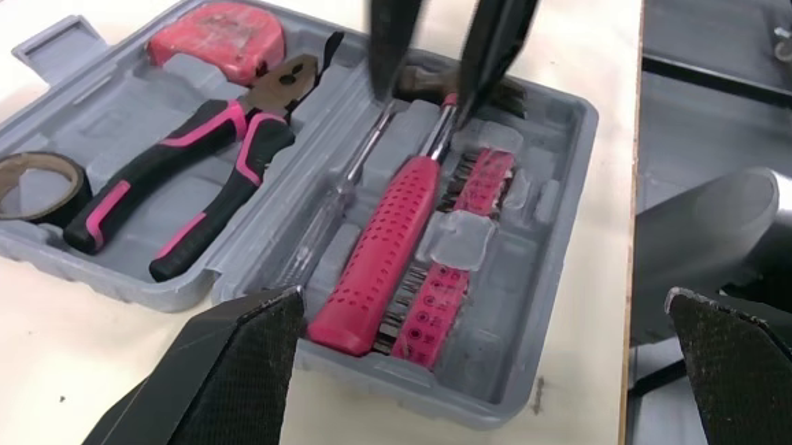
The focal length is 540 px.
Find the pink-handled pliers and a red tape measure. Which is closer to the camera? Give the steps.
Pink-handled pliers: at (250, 170), depth ≈ 23.5 cm
Red tape measure: at (222, 34), depth ≈ 28.8 cm
Compare the depths: 23.5 < 28.8
Answer: pink-handled pliers
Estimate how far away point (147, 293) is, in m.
0.190
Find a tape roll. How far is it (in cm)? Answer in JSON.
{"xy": [37, 181], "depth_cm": 22.0}
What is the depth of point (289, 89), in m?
0.275
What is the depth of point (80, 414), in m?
0.171
